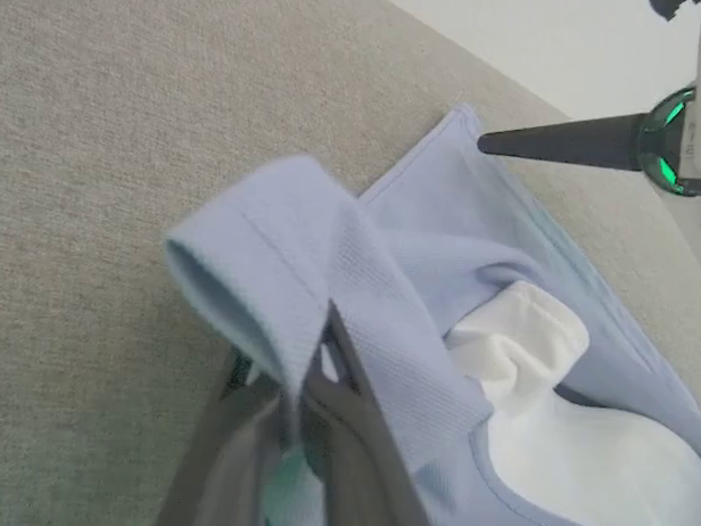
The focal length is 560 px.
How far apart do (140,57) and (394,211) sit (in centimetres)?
12.1

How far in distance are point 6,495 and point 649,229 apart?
54.5 cm

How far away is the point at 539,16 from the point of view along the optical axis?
51.29 inches

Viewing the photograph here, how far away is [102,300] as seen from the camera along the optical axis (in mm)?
148

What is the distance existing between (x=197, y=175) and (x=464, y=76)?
0.963 ft

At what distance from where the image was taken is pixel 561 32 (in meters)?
1.356

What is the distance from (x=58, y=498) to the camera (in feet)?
0.401

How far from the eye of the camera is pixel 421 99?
0.345m

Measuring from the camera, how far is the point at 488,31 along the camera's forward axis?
51.64 inches

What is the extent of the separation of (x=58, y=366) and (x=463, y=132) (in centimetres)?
26.8

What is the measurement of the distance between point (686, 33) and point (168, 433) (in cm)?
164.8

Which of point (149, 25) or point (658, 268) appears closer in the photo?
point (149, 25)

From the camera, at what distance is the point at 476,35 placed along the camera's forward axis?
1.307 meters

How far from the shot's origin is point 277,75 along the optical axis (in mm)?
253

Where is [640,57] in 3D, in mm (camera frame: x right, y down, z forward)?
(704, -506, 1470)

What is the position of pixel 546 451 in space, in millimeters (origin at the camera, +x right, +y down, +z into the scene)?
(76, 74, 230)

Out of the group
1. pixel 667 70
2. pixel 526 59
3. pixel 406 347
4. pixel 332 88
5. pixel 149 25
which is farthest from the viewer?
pixel 667 70

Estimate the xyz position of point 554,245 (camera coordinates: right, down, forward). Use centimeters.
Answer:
(11.9, -1.1, 34.9)

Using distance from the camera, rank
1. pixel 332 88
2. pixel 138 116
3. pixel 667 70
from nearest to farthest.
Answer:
pixel 138 116
pixel 332 88
pixel 667 70

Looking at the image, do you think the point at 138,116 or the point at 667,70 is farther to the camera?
the point at 667,70

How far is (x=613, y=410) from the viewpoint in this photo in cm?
26.9

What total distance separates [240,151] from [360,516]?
0.168 metres

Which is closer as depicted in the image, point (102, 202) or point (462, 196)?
point (102, 202)
